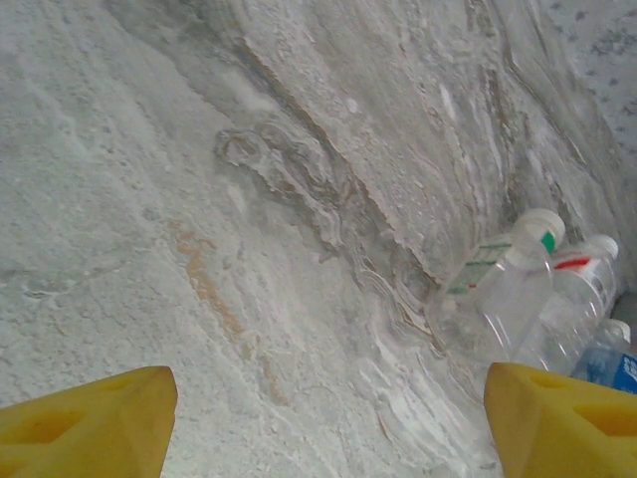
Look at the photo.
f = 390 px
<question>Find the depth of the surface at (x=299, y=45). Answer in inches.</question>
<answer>~10.2 inches</answer>
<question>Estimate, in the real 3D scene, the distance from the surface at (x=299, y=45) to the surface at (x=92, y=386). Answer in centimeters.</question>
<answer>~24.2 centimeters</answer>
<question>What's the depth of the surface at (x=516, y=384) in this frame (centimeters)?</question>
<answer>~7.8 centimeters</answer>
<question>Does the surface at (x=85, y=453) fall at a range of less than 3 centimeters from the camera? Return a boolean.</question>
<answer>False</answer>
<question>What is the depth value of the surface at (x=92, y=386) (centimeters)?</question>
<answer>~7.8 centimeters</answer>
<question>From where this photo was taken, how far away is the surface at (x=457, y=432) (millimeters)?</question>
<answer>~317 millimeters</answer>
